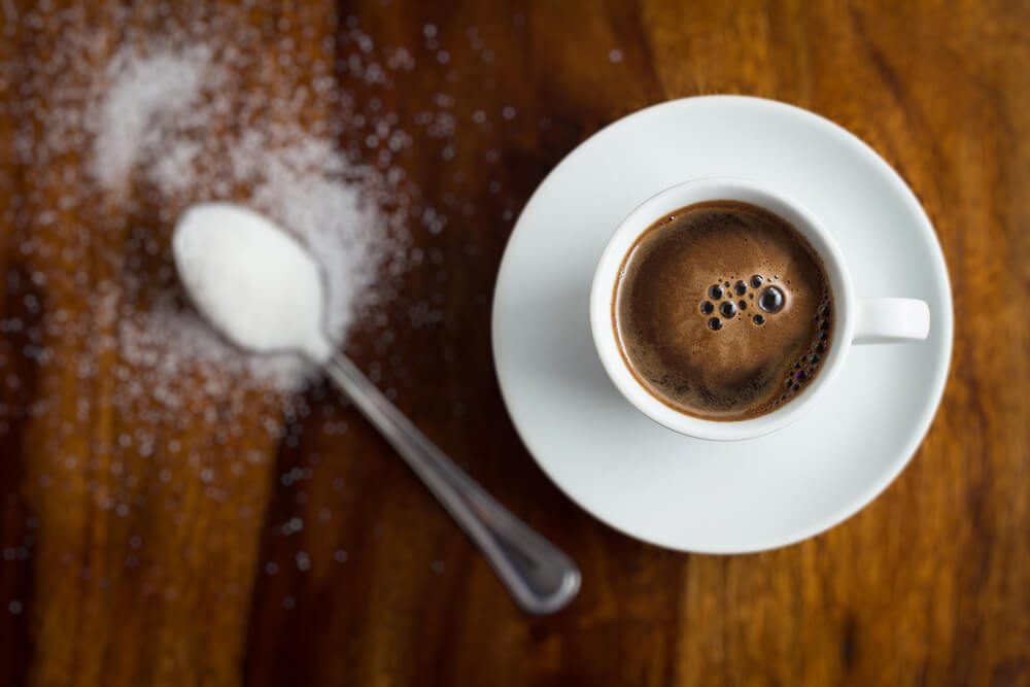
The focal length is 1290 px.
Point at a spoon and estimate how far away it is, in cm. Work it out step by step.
Pixel: (293, 320)
Endpoints: (187, 212), (568, 602)
Apparent size = sqrt((568 - 187)^2 + (602 - 212)^2) = 545 px
True size: about 15.5 cm
Distance = focal length * true size / apparent size = 1290 * 15.5 / 545 = 36.7 cm
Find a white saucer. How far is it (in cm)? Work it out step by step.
Pixel: (670, 460)
Endpoints: (704, 550), (731, 96)
Apparent size = sqrt((731 - 704)^2 + (550 - 96)^2) = 455 px
True size: about 11.4 cm
Distance = focal length * true size / apparent size = 1290 * 11.4 / 455 = 32.3 cm
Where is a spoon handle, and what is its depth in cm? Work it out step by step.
Pixel: (469, 502)
Endpoints: (329, 359), (565, 603)
Apparent size = sqrt((565 - 329)^2 + (603 - 359)^2) = 339 px
True size: about 9.4 cm
Distance = focal length * true size / apparent size = 1290 * 9.4 / 339 = 35.8 cm
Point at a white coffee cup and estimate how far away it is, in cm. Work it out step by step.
Pixel: (847, 308)
Endpoints: (590, 293), (927, 320)
Apparent size = sqrt((927 - 590)^2 + (320 - 293)^2) = 338 px
True size: about 7.8 cm
Distance = focal length * true size / apparent size = 1290 * 7.8 / 338 = 29.8 cm
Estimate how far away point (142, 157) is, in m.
0.38
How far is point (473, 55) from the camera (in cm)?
36.9
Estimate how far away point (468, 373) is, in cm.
36.6
